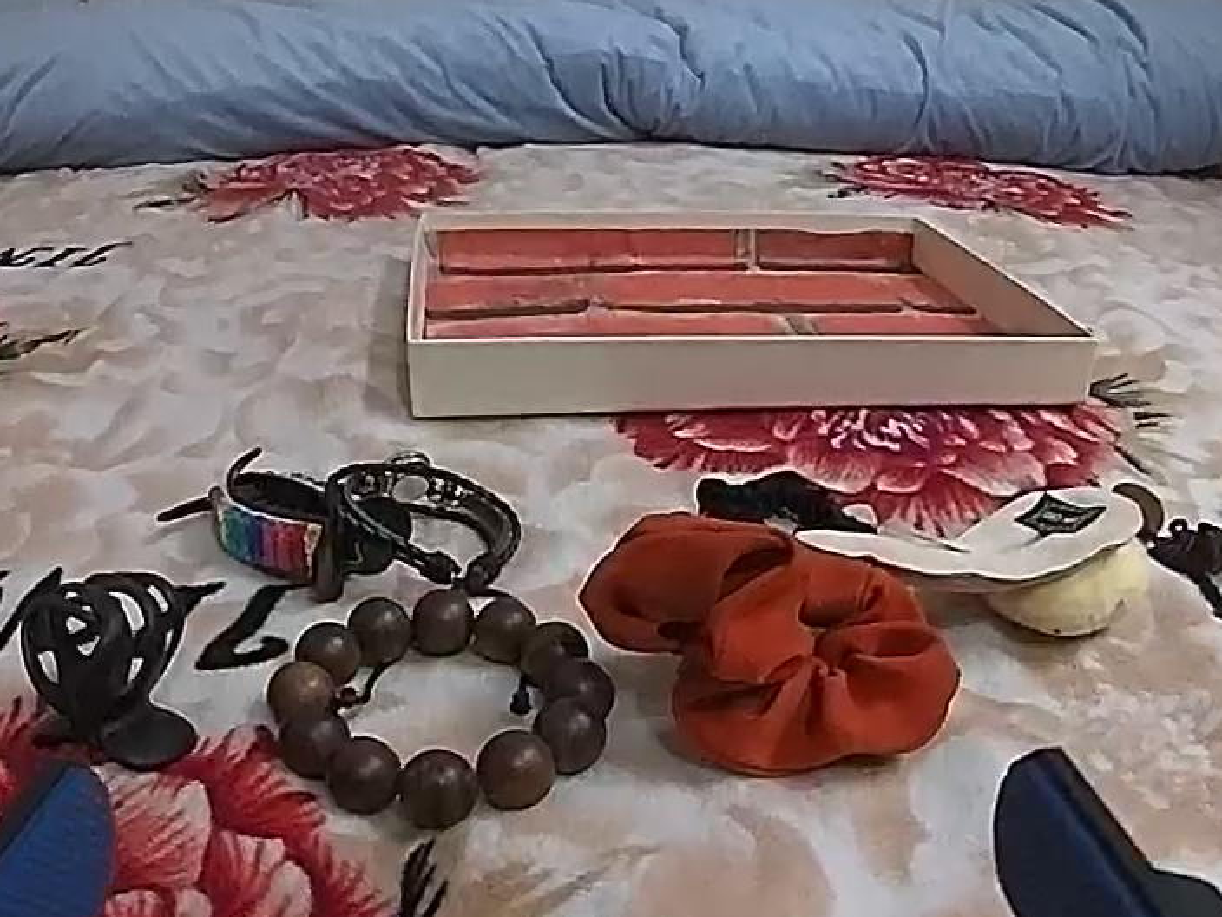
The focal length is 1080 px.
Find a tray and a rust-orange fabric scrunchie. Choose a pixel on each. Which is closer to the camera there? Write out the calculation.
Tray: at (750, 369), depth ≈ 46.3 cm
Rust-orange fabric scrunchie: at (776, 638), depth ≈ 26.3 cm
Comparison: 26.3 < 46.3
Closer to the camera: rust-orange fabric scrunchie
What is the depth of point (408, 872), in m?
0.237
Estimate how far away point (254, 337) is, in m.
0.553
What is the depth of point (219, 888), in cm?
22.3
